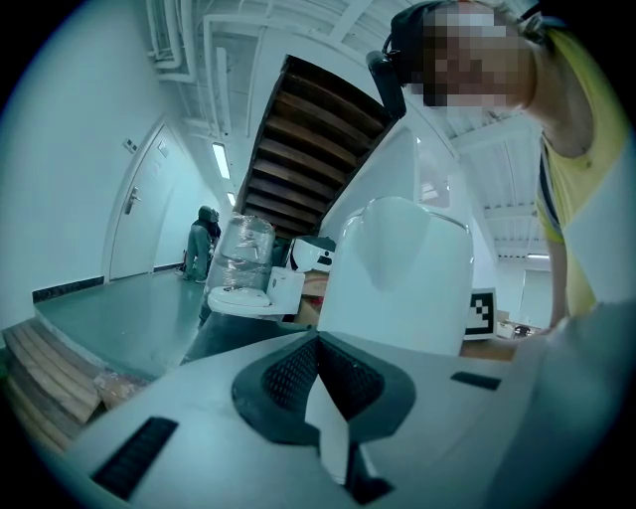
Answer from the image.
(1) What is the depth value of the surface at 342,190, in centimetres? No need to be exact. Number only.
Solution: 201
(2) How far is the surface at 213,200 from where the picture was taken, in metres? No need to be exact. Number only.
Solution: 3.98
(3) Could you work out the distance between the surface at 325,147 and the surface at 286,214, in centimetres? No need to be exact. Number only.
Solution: 116
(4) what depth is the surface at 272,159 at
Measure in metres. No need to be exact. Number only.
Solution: 1.70
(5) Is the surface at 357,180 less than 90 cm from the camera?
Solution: Nope.
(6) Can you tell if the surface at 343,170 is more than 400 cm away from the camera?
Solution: Nope.
